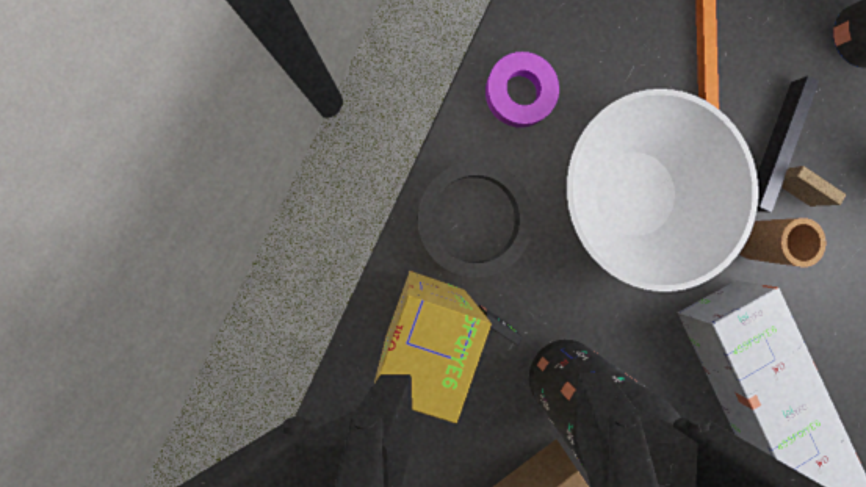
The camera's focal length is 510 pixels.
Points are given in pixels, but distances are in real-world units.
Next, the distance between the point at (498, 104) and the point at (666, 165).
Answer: 17.2 cm
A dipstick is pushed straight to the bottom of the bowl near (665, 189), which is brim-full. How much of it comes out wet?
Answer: 5.7 cm
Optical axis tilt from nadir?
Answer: 3°
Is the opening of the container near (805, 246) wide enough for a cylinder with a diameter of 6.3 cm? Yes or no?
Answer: No
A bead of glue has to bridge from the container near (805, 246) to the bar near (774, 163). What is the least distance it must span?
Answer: 0.8 cm
